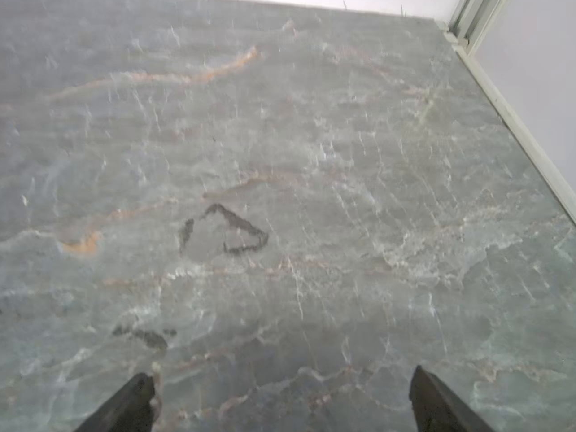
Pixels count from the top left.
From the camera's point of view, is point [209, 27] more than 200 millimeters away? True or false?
True.
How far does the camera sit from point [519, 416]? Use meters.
Estimated at 0.139 meters.
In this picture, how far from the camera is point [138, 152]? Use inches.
About 7.9 inches from the camera.
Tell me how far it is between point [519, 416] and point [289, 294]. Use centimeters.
They're about 11.6 centimeters apart.
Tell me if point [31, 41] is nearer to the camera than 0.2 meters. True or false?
False.
